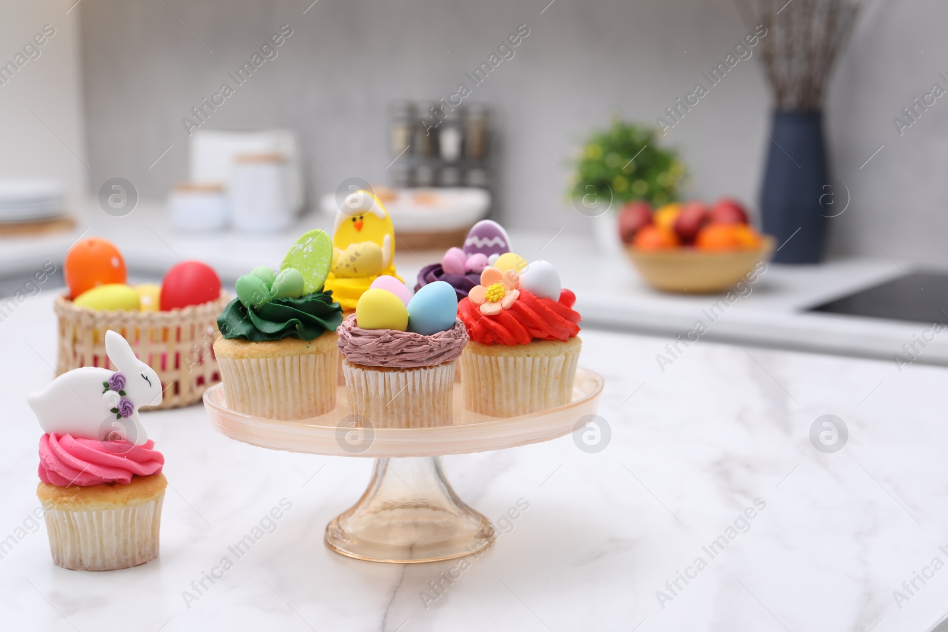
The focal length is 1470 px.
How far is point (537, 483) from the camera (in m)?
0.94
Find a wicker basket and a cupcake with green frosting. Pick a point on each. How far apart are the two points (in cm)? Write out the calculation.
Wicker basket: at (150, 343), depth ≈ 102.8 cm
Cupcake with green frosting: at (282, 336), depth ≈ 85.4 cm
Gap in the image plane ≈ 11.6 cm
Depth gap = 102.8 - 85.4 = 17.4 cm
Straight-line distance = √(gap in the image plane² + depth gap²) = √(11.6² + 17.4²) = 20.9 cm
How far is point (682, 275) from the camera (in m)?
1.48
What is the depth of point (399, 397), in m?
0.82
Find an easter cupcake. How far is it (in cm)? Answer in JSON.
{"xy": [99, 464], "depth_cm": 80.0}
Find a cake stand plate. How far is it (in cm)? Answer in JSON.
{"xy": [409, 468], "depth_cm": 86.9}
